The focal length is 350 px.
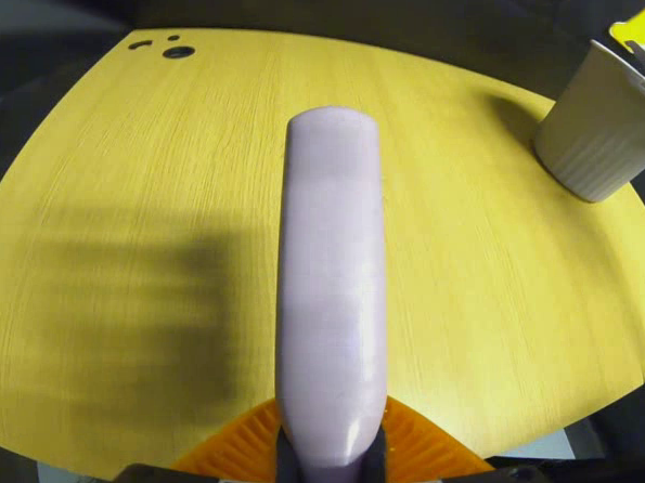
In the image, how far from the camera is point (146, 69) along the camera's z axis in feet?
1.423

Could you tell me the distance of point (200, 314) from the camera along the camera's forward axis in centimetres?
25.7

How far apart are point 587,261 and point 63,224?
631 millimetres

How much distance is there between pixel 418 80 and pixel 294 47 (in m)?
0.237

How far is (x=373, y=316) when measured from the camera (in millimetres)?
114

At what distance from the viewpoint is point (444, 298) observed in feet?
1.011

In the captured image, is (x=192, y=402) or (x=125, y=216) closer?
(x=192, y=402)

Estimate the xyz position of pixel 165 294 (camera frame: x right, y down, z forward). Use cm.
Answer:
(-12.9, 4.9, 26.0)

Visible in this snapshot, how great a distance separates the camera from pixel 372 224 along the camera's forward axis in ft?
0.411

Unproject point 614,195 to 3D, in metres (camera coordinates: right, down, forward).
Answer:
(0.575, -0.103, 0.500)

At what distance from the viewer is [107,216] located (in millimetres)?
288

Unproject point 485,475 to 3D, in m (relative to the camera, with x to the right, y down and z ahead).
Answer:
(0.044, 0.072, 0.065)

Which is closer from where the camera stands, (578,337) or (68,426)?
(68,426)

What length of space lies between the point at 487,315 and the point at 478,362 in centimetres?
5.5

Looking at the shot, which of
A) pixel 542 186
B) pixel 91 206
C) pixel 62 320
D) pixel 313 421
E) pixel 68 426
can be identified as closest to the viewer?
pixel 313 421

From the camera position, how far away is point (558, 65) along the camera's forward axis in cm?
54.2

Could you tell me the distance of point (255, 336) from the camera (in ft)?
0.839

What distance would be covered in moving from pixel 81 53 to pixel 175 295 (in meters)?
0.668

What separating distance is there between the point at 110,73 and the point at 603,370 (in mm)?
846

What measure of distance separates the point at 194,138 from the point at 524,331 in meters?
0.433

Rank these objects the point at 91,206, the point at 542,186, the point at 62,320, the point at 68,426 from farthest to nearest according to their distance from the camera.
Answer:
the point at 542,186 > the point at 91,206 > the point at 62,320 > the point at 68,426

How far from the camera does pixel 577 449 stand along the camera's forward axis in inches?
37.12

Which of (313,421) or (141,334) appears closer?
(313,421)
